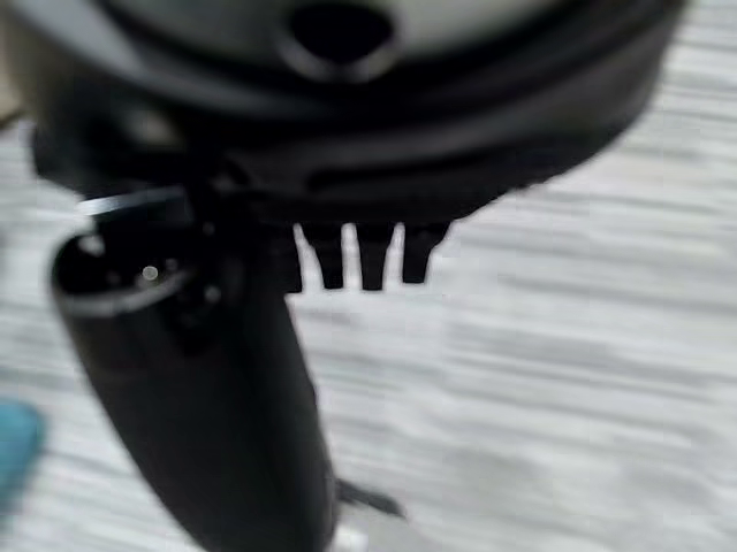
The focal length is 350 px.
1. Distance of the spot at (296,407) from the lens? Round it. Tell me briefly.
The distance from the camera to the spot at (296,407) is 9 cm.
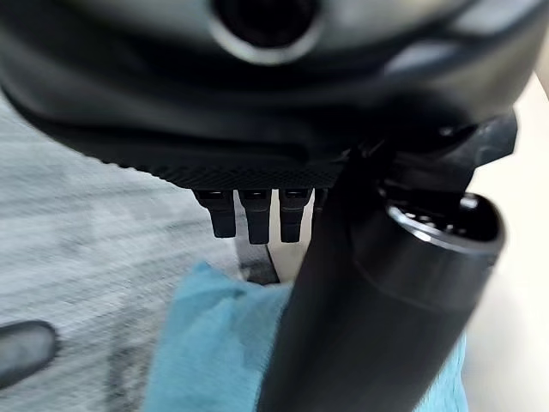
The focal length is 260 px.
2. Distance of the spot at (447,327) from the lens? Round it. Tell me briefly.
The distance from the camera to the spot at (447,327) is 7 cm.
